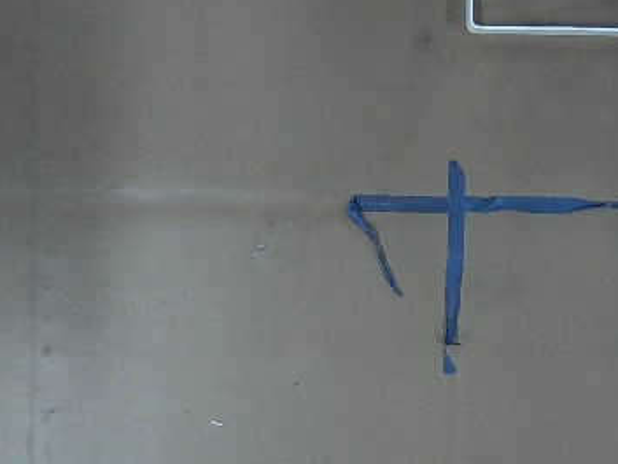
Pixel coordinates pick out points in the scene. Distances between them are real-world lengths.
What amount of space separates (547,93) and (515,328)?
0.467 feet

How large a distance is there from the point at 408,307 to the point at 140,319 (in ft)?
0.530

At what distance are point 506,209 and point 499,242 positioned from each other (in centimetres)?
2.0

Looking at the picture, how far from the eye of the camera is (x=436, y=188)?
487mm

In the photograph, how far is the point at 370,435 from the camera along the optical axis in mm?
494

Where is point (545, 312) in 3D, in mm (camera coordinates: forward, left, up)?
(487, -142, -49)

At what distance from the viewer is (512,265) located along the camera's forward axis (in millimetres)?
487

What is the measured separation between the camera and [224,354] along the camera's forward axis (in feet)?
1.625

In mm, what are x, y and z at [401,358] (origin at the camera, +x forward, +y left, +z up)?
(491, -56, -76)

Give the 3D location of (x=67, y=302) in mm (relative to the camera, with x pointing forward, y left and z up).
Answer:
(497, 145, -42)

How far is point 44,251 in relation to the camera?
497mm

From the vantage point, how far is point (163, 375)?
1.631 feet

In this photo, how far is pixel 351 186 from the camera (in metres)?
0.489

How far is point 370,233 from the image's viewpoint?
0.489m

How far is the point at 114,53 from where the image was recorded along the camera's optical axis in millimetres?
491

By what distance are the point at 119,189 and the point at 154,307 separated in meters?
0.074

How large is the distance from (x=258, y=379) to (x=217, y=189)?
11.7cm

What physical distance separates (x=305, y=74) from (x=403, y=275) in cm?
13.5
